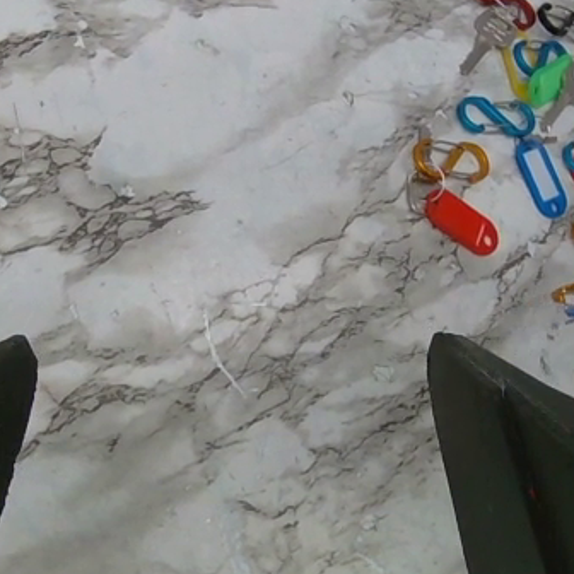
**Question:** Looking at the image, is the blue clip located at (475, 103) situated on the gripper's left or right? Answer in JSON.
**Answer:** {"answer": "right"}

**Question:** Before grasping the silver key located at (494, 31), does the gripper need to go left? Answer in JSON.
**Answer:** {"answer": false}

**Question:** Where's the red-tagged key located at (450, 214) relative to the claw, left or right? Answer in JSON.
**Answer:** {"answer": "right"}

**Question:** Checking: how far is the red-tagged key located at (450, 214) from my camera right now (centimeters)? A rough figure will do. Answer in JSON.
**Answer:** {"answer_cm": 35}

